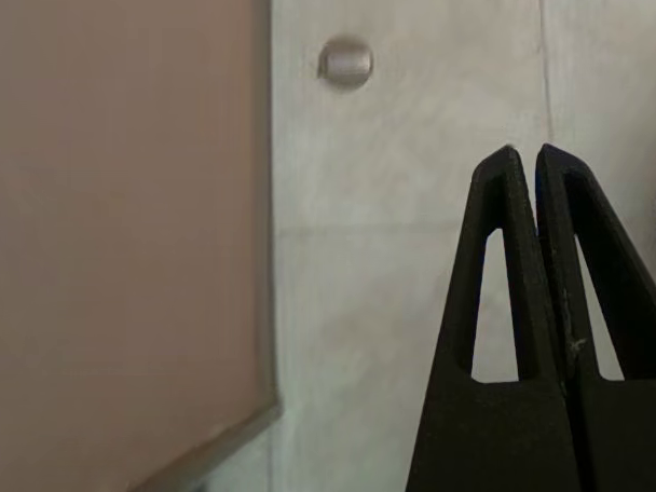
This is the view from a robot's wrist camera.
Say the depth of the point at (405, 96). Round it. around 77 cm
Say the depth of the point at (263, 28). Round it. around 77 cm
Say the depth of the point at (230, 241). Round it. around 66 cm
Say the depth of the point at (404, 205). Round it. around 76 cm
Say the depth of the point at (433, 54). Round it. around 77 cm
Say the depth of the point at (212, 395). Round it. around 60 cm
